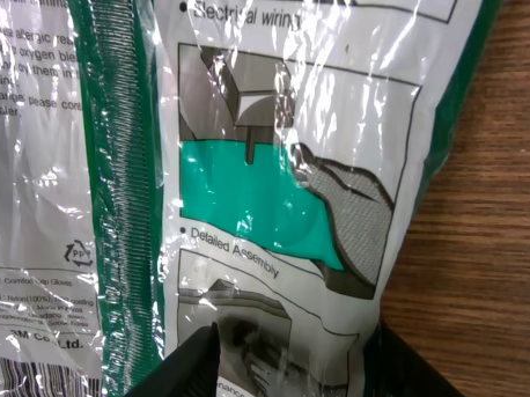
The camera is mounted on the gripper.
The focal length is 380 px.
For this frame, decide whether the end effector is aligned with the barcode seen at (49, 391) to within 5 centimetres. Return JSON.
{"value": false}
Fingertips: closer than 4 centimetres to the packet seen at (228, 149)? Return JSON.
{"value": false}
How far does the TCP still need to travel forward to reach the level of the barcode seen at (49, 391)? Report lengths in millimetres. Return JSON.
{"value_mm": 14}
